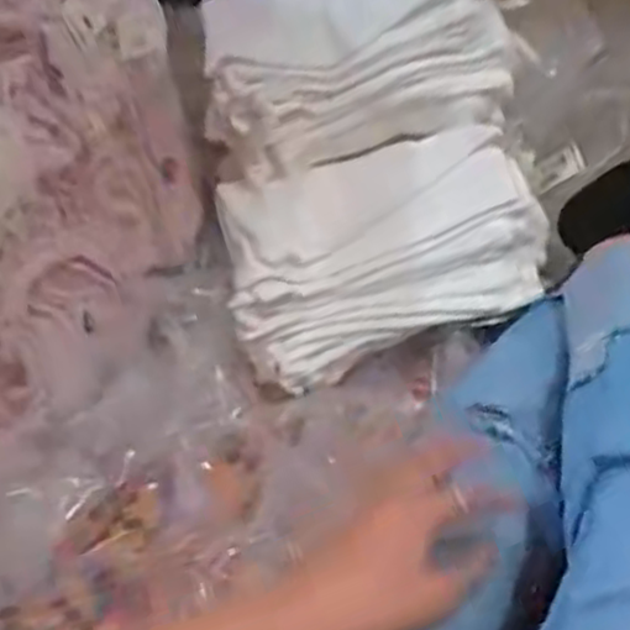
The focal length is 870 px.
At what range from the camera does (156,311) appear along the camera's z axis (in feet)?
2.364

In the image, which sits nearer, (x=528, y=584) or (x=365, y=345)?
(x=528, y=584)

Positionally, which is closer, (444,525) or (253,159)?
(444,525)

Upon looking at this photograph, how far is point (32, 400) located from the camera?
644 millimetres

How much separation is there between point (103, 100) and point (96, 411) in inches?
8.94

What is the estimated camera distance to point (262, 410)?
677 mm

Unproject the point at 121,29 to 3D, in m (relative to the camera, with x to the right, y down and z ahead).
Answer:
(-0.138, -0.206, 0.647)

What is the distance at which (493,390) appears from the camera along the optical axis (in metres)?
0.579

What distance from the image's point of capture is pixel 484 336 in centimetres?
68.9

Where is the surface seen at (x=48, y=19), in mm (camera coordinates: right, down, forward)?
(-157, -176, 537)

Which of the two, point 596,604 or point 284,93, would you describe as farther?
point 284,93

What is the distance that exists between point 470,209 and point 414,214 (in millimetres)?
45

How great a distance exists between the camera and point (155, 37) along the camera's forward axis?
27.43 inches

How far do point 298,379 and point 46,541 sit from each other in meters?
0.210

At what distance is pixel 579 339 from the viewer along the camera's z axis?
22.22 inches

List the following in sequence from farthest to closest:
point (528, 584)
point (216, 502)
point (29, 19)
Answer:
1. point (216, 502)
2. point (29, 19)
3. point (528, 584)

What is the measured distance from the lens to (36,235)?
1.983ft

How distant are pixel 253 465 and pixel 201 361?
0.099m

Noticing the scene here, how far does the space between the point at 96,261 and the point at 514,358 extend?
0.325 m

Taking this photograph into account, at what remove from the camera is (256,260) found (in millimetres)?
680

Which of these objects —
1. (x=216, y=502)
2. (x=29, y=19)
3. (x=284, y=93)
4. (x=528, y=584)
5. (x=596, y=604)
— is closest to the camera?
(x=596, y=604)

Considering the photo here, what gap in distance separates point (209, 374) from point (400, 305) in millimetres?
160

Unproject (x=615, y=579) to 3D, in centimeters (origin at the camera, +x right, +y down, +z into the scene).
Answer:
(14.3, 12.6, 40.4)
